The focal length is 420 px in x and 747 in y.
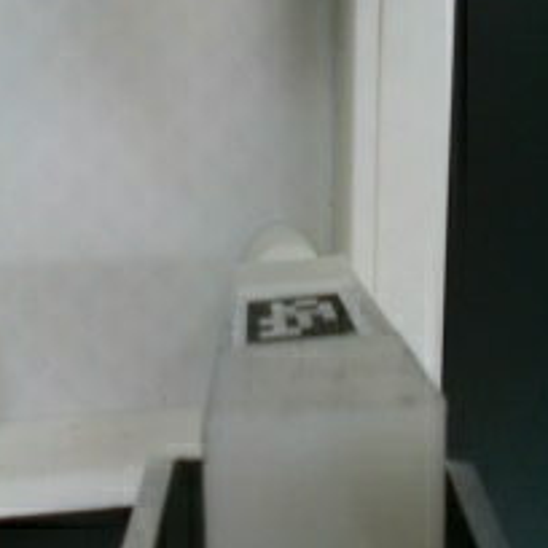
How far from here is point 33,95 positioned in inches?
5.39

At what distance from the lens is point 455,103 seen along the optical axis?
0.149 meters

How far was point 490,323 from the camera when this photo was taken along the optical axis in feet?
0.520

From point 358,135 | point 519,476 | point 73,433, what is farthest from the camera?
point 519,476

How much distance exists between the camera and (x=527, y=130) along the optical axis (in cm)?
15.2

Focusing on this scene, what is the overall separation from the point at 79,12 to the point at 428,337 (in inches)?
4.82

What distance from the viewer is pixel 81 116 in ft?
0.455

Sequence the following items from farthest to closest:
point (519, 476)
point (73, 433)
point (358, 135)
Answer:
1. point (519, 476)
2. point (73, 433)
3. point (358, 135)

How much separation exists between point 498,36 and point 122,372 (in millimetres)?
147

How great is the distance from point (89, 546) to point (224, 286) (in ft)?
0.238

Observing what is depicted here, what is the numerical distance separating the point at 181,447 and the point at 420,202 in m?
0.084

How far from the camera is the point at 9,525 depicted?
152 millimetres

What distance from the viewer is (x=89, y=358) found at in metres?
0.148

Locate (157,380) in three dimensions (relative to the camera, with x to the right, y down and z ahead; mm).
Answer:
(-41, 21, 150)

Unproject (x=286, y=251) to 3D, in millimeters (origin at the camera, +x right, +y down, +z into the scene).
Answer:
(4, -4, 137)

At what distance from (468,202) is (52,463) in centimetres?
14.7

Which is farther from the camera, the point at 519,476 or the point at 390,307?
the point at 519,476

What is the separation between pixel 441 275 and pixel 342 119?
0.131 ft

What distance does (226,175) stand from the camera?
14.5 cm

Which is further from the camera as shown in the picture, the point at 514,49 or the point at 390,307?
the point at 514,49

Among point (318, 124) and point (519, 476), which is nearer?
point (318, 124)

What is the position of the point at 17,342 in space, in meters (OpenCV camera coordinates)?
(-0.087, 0.013, 0.145)

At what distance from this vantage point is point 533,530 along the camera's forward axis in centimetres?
16.9
